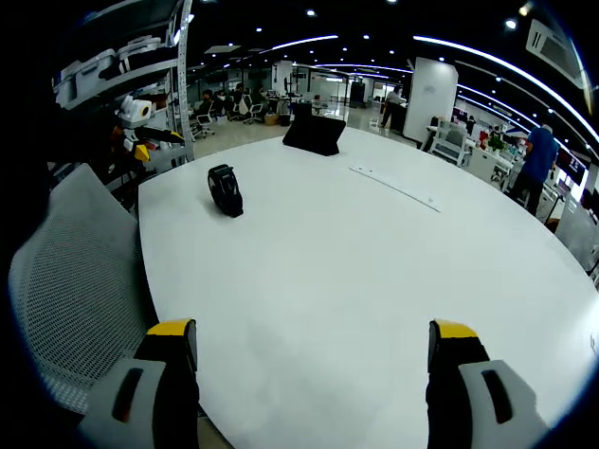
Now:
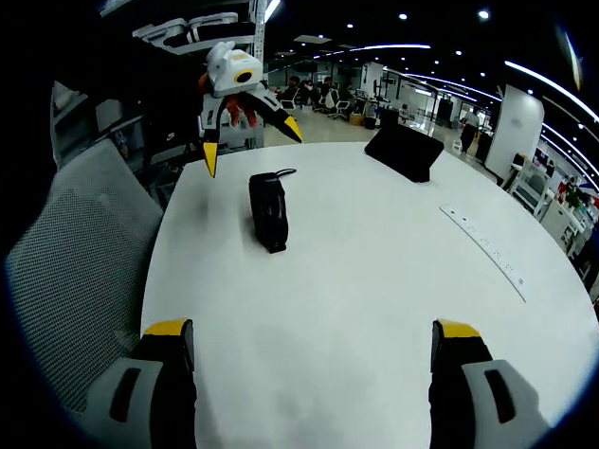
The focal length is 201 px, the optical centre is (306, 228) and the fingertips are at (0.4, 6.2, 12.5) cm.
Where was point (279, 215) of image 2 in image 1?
[234, 191]
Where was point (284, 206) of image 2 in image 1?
[237, 184]
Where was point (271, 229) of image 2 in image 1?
[230, 203]
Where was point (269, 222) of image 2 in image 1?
[228, 197]
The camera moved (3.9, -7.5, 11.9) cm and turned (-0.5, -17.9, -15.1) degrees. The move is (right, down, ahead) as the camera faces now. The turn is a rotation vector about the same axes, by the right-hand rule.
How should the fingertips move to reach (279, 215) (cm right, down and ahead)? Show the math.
In image 1: (234, 191)
Lens distortion: too large to triangulate
Depth by eye ~ 26.0 cm
Right of the camera = (x - centre x) * depth / focal length = (279 - 306) * 26.0 / 201 = -3.5 cm
Down from the camera = (y - centre y) * depth / focal length = (215 - 228) * 26.0 / 201 = -1.7 cm
From the fingertips = (right, down, depth) - fingertips = (-3.5, -1.7, 26.0) - (0.4, 6.2, 12.5) = (-3.9, -7.9, 13.5) cm
Between the fingers? no
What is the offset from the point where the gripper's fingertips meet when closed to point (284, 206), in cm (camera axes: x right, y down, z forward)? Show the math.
In image 1: (237, 184)
Lens distortion: too large to triangulate
Depth by eye ~ 26.1 cm
Right of the camera ~ -2.8 cm
Down from the camera ~ -3.0 cm
From the fingertips = (right, down, depth) - fingertips = (-2.8, -3.0, 26.1) - (0.4, 6.2, 12.5) = (-3.2, -9.2, 13.6) cm
Between the fingers? no
